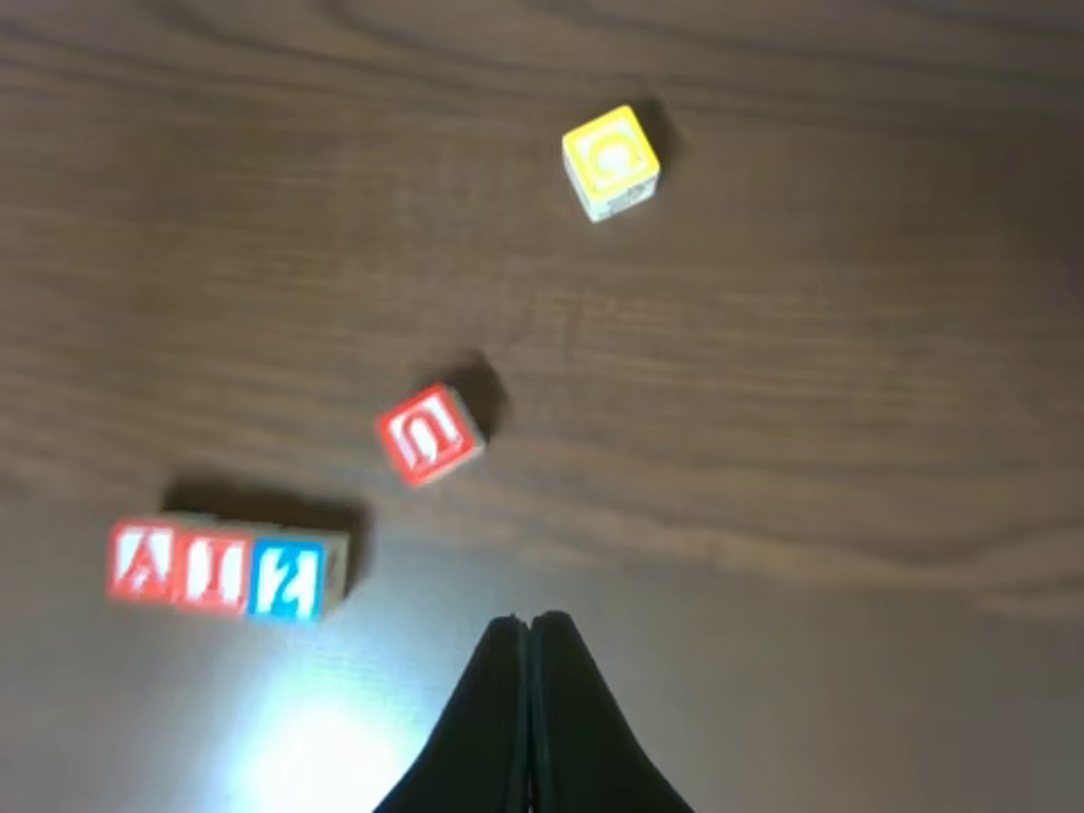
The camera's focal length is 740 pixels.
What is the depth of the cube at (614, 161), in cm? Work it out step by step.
True size ≈ 3.3 cm
Opposite edges: (572, 183), (649, 145)
Apparent size = √((649 − 572)² + (183 − 145)²) = 86 px
Distance from the camera = focal length × true size ÷ apparent size = 740 × 3.3 ÷ 86 = 28.4 cm
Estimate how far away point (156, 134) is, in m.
0.338
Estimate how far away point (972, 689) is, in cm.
28.8
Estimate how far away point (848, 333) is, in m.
0.300
